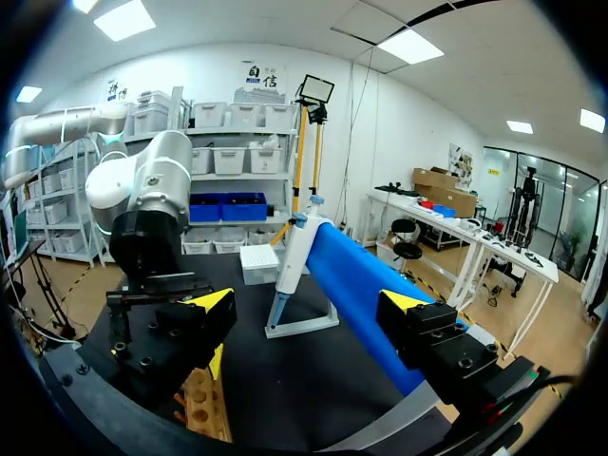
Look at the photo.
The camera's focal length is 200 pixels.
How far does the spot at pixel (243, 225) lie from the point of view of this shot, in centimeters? Its depth is about 210.7 cm.
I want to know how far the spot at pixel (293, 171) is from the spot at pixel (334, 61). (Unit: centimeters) Straight line: 167.2 cm.
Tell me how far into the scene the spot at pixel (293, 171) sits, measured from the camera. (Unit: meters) I'd estimate 2.213 m.
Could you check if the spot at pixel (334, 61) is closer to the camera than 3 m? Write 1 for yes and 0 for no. 1
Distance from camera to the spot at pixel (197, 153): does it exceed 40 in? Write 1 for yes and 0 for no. 1
